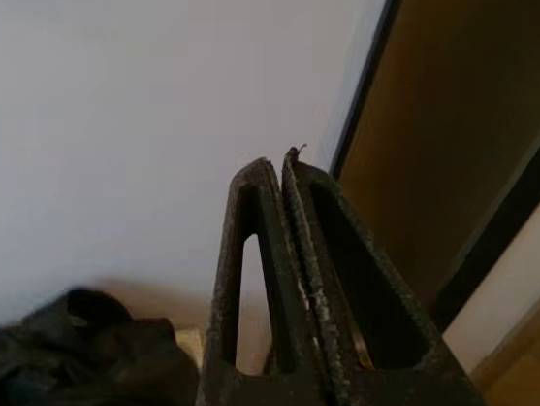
Q1. What's the range from the camera to the spot at pixel (135,64)? Report lengths in cm.
A1. 53.5 cm

Q2. Which of these two is further from the camera: the spot at pixel (292,15), the spot at pixel (508,338)?
A2. The spot at pixel (508,338)

Q3. Check the photo: how much farther is the spot at pixel (166,339) than the spot at pixel (268,143)? Report lengths in cm.
A3. 13.4 cm

Q4. 170 cm — is the spot at pixel (180,388) closer than that to the camera?
A4. Yes

